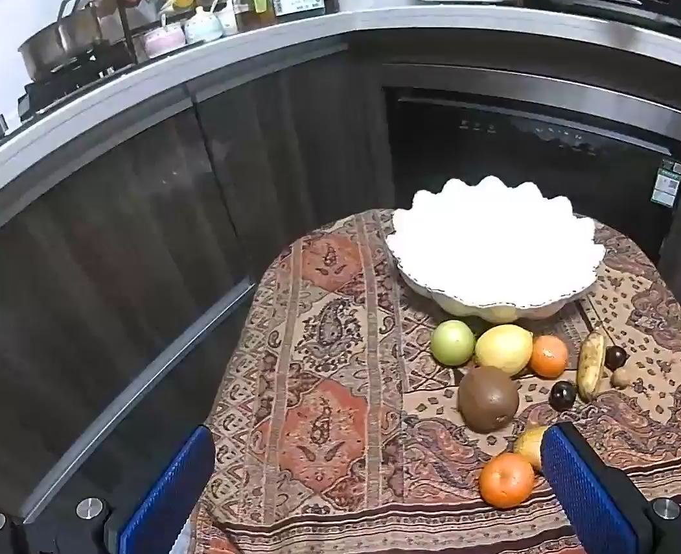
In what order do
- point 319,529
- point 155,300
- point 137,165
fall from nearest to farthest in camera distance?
1. point 319,529
2. point 137,165
3. point 155,300

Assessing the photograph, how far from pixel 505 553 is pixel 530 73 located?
67.4 cm

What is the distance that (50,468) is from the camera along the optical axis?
1.394 feet

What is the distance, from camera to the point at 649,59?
1.310 ft

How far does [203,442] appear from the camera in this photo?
3.93 inches

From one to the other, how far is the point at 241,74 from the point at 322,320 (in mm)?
385

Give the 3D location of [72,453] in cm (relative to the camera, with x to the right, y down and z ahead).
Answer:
(-41.1, 25.0, 45.6)

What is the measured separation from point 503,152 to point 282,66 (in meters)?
0.426

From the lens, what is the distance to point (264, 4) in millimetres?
643

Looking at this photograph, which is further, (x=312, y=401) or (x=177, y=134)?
(x=177, y=134)

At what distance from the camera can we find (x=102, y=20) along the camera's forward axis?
1.778 feet

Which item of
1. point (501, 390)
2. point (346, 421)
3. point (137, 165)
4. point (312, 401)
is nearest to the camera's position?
point (501, 390)

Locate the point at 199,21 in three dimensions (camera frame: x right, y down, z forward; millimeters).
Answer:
(-312, -550, 692)

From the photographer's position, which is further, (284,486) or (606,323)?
(606,323)

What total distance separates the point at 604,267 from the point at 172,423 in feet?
2.409

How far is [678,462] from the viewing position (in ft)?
0.829

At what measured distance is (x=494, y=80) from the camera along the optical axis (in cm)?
60.3

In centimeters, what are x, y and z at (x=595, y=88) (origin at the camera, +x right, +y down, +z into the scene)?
(39.4, -31.4, 49.0)

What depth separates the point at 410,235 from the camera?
54.2 cm

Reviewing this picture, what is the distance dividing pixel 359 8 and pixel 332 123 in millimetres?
357

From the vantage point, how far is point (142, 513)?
65mm

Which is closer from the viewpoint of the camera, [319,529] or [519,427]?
[319,529]

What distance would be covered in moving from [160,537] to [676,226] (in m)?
0.785
